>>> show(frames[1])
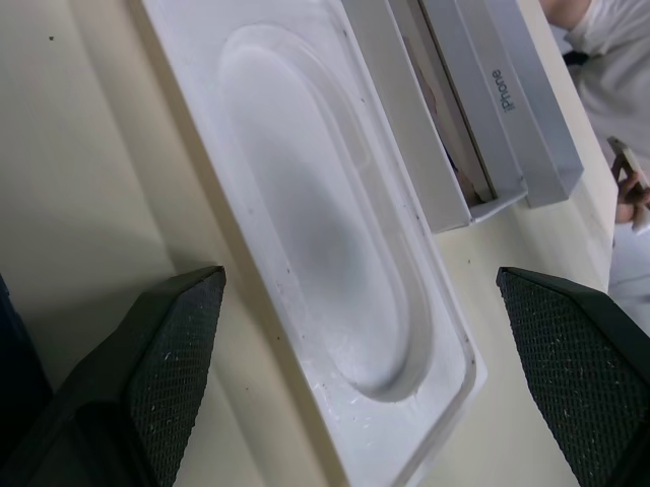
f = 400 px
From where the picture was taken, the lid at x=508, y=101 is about 11.3 inches away.
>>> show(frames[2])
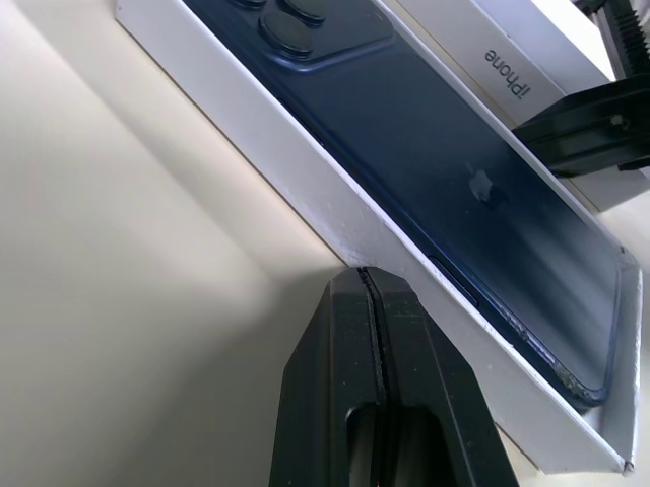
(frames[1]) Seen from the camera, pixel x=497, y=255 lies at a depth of 9.5 inches.
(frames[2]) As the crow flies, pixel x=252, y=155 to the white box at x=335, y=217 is 1.1 inches.
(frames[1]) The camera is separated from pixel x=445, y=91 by 9.6 inches.
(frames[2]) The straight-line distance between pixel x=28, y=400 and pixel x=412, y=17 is 10.0 inches.
